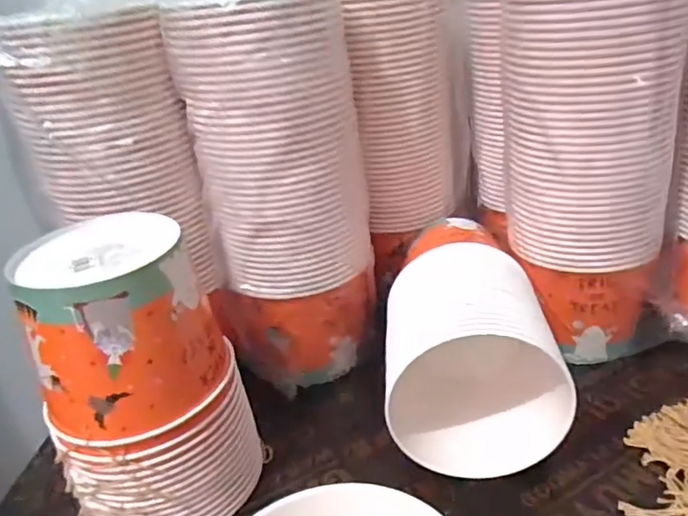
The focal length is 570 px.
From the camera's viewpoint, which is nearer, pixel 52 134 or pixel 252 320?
pixel 52 134

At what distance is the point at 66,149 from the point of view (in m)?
0.539

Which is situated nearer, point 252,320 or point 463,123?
point 252,320

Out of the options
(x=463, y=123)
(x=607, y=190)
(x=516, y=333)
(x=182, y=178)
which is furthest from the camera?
(x=463, y=123)

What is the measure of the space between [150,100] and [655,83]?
18.31 inches

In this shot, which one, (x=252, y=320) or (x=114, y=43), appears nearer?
(x=114, y=43)

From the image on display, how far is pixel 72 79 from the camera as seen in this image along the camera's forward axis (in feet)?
1.702

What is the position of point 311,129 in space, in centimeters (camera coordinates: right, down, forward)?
(-3.2, -12.5, 56.7)

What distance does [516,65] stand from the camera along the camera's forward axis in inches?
21.77

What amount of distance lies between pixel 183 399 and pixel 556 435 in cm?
32.2

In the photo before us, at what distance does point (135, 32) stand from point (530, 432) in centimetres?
50.6

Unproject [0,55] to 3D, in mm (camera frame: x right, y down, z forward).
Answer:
(-299, -176, 525)

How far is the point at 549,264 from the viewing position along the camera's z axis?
1.997 ft

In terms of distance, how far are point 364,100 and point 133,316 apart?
34.6 centimetres

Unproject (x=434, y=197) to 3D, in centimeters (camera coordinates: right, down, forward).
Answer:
(11.6, -7.7, 72.5)

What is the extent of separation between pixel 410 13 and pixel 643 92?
25.9cm

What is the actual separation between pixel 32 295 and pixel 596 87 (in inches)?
19.57

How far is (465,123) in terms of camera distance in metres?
0.749

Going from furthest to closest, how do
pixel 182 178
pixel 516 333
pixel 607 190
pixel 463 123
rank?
pixel 463 123, pixel 182 178, pixel 607 190, pixel 516 333

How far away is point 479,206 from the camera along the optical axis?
0.783 meters

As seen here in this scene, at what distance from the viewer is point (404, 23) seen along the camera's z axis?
628mm

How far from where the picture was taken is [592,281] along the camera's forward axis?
59.9 centimetres

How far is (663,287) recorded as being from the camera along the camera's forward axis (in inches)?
25.00
